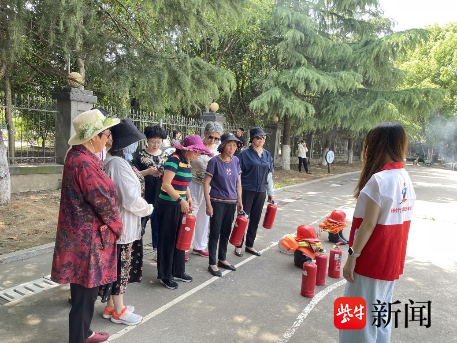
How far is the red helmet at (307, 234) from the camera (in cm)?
506.2
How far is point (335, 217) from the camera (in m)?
6.12
